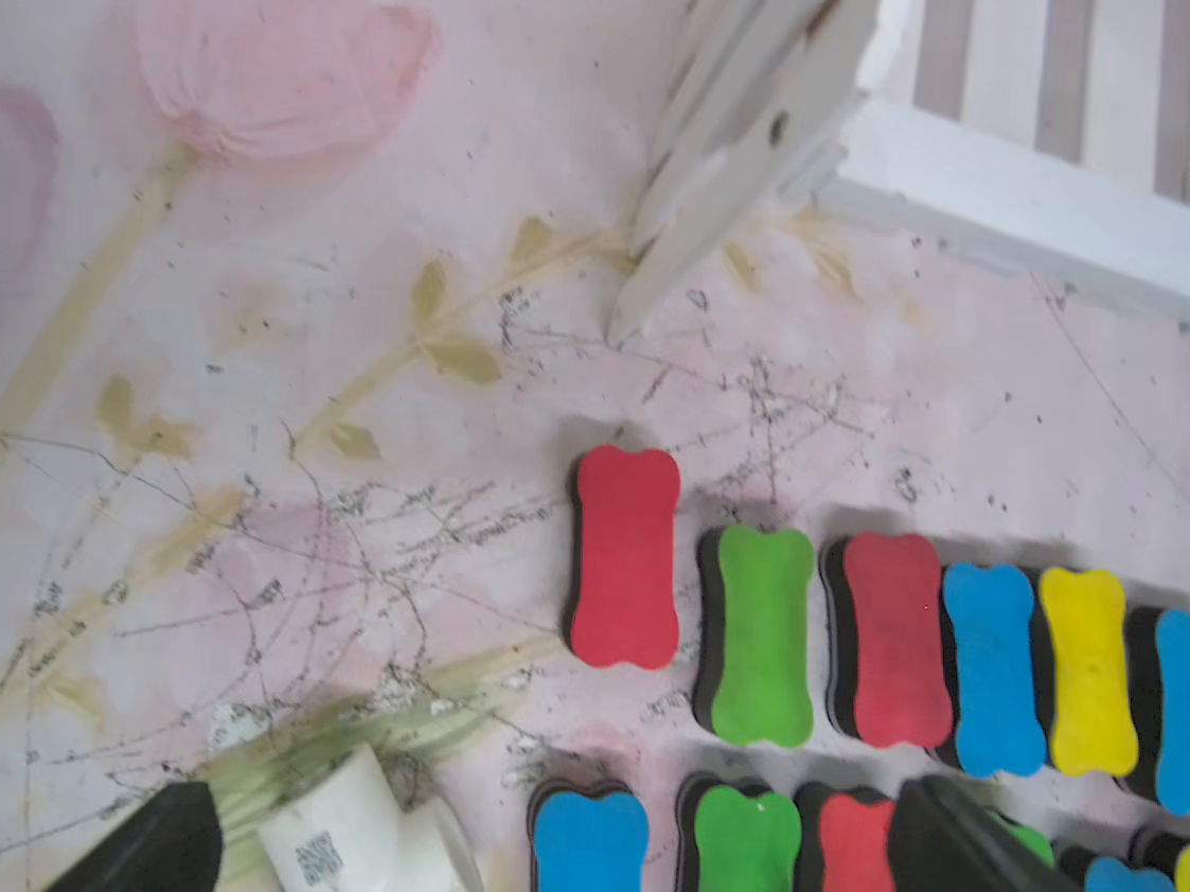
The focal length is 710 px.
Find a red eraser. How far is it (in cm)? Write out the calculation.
Pixel: (627, 488)
Edge pixels: (575, 555), (673, 559)
Size in the image = √((673 − 575)² + (559 − 555)²) = 98 px
Real size ≈ 3.4 cm
Depth = focal length × real size / size in the image = 710 × 3.4 / 98 = 24.6 cm
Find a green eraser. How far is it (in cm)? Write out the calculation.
Pixel: (755, 705)
Edge pixels: (702, 634), (805, 637)
Size in the image = √((805 − 702)² + (637 − 634)²) = 103 px
Real size ≈ 3.6 cm
Depth = focal length × real size / size in the image = 710 × 3.6 / 103 = 24.8 cm
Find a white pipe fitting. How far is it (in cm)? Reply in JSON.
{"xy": [380, 880], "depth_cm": 20.5}
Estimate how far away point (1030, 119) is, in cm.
16.5
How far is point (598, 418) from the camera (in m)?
0.274
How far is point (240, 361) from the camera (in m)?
0.257
